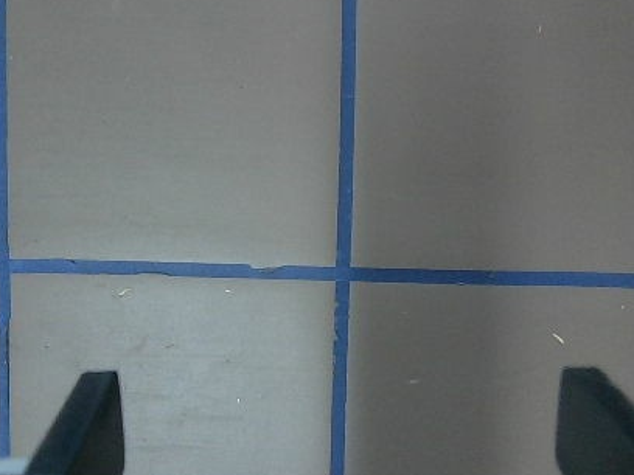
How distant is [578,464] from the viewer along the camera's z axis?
0.14 meters

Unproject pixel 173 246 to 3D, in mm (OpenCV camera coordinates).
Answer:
(-100, 6, 501)

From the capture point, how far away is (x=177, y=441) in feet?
1.69

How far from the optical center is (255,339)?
507 millimetres

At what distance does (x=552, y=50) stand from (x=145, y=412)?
1.224 ft

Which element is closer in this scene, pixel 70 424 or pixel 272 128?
pixel 70 424

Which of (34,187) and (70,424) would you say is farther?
(34,187)

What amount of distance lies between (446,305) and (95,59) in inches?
11.56

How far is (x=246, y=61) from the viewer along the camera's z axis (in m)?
0.49

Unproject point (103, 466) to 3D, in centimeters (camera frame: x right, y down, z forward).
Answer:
(-3.8, 4.1, 13.0)

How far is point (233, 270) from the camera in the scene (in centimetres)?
50.2

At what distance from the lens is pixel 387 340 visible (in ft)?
1.66

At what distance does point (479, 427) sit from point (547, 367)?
0.06 meters

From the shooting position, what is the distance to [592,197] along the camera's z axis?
1.617 feet

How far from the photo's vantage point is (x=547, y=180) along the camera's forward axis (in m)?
0.49

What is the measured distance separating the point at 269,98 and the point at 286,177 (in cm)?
5.5

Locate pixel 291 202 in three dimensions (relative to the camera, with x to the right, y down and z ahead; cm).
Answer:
(-1.8, -2.4, 49.7)

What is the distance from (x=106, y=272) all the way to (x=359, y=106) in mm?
210

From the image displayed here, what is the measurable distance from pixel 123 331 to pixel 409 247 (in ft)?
0.68

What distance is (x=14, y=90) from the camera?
1.614ft
